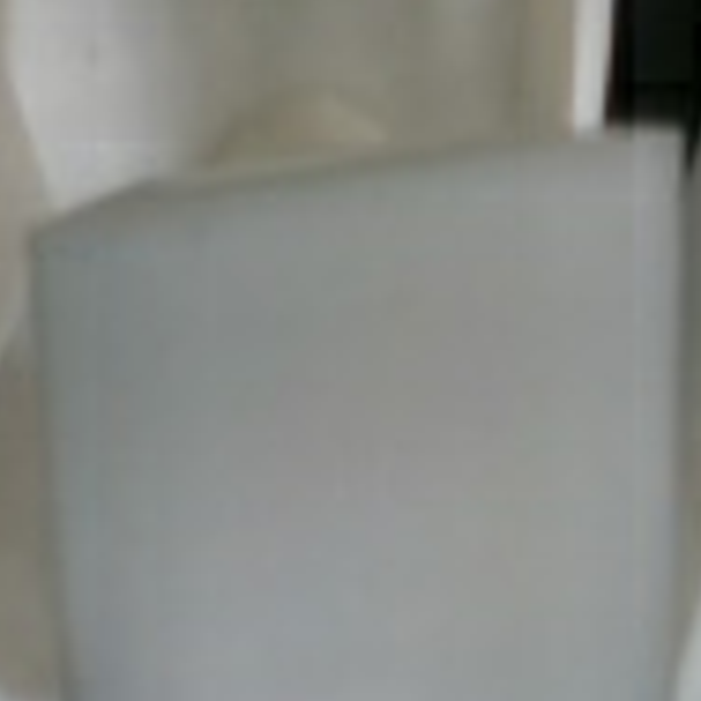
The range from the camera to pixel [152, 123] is 14 cm.
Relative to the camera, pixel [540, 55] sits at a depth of 14 cm.
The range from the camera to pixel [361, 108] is 15 cm.
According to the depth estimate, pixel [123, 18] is 14 cm from the camera.
